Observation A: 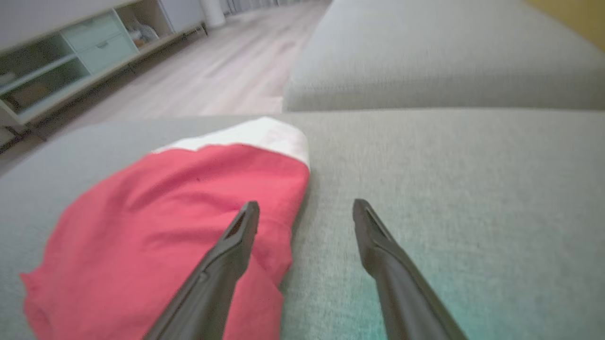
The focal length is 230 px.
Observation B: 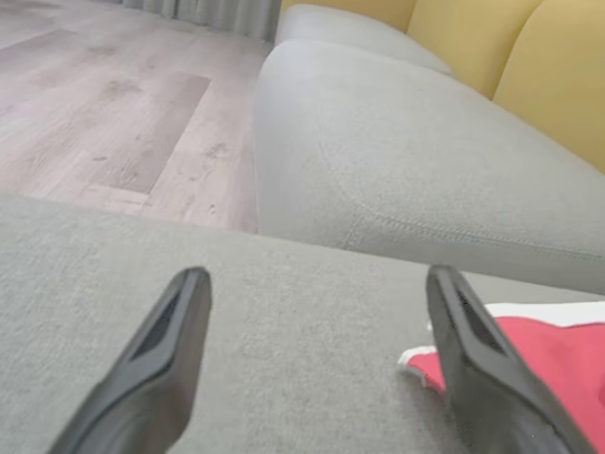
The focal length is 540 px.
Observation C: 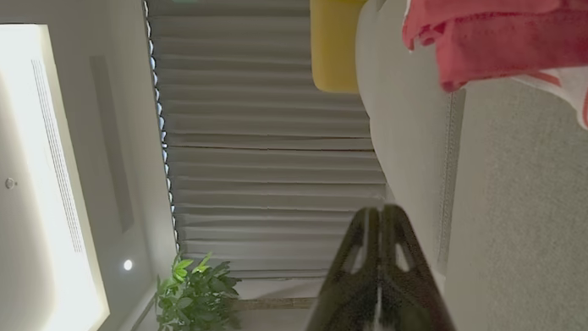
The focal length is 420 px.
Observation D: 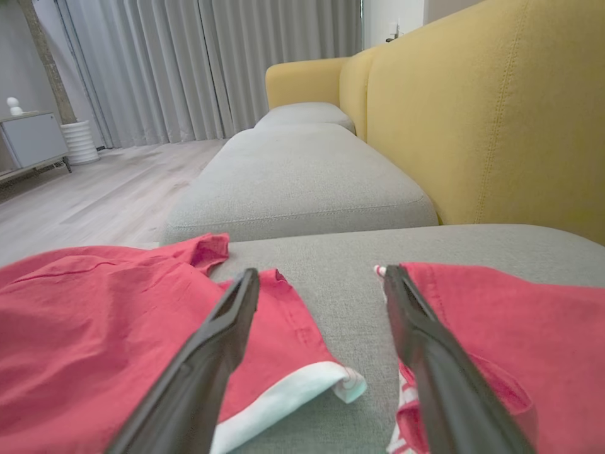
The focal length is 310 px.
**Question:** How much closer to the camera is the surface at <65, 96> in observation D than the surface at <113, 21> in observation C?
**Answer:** 790mm

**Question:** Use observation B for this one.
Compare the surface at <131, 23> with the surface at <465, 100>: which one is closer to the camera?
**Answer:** The surface at <465, 100>

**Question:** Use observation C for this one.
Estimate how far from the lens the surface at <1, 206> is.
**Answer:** Approximately 2606mm

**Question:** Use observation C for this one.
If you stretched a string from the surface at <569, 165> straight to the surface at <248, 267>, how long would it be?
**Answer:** Approximately 4315mm

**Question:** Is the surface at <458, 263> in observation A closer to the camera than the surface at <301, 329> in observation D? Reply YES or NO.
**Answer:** YES

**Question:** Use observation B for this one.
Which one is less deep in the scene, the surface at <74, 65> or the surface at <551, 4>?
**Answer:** The surface at <551, 4>

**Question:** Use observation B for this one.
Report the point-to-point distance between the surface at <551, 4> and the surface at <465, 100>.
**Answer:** Approximately 551mm

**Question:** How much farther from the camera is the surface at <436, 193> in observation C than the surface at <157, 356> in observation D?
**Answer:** 391mm

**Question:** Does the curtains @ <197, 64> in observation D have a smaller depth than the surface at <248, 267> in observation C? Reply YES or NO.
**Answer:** YES

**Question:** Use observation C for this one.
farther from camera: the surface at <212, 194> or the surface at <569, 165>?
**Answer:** The surface at <212, 194>

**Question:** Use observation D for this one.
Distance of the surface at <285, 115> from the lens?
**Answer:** Approximately 2053mm

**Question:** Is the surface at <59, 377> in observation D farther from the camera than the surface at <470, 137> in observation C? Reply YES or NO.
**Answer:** NO

